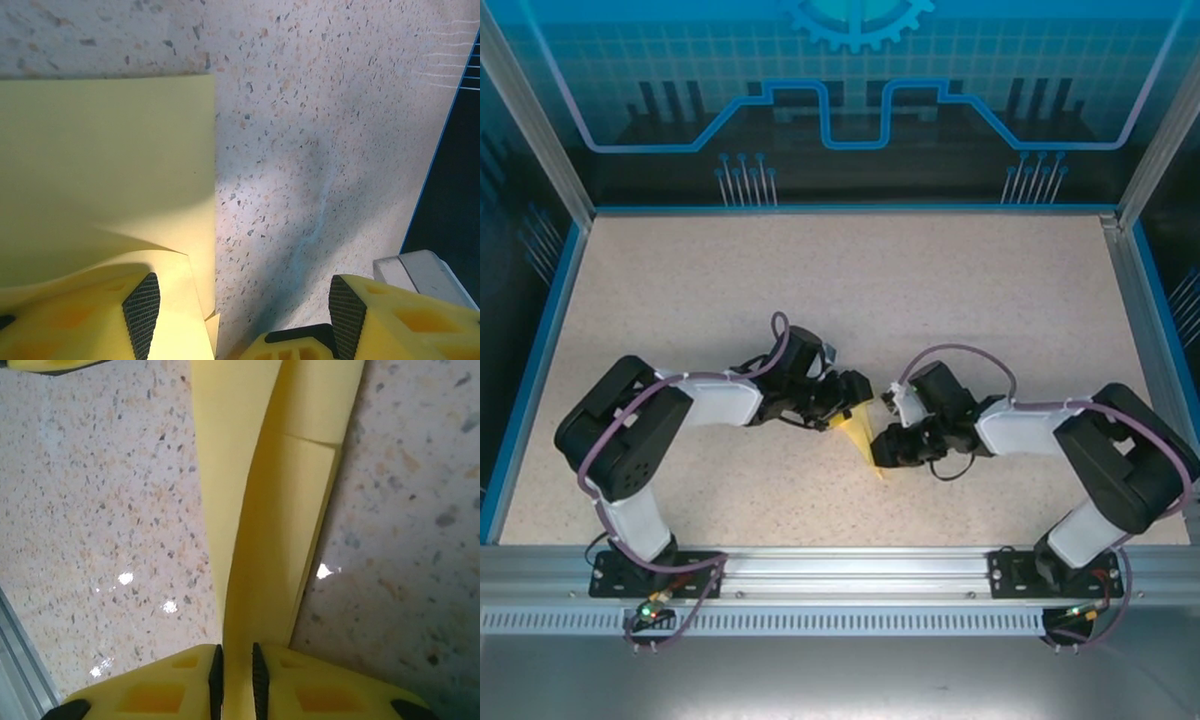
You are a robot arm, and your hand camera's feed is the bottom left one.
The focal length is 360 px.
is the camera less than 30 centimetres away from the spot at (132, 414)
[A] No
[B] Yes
[B] Yes
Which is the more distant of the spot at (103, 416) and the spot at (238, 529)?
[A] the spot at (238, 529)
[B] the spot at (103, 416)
[B] the spot at (103, 416)
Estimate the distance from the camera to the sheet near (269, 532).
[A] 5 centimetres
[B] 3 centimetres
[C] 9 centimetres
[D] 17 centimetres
[C] 9 centimetres
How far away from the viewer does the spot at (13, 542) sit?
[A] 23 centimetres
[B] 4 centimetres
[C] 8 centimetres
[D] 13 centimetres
[A] 23 centimetres
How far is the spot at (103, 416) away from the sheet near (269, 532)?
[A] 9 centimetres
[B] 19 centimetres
[A] 9 centimetres
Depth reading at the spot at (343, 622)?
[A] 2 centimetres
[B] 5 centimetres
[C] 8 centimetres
[C] 8 centimetres
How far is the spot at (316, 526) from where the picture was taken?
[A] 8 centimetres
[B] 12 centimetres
[A] 8 centimetres
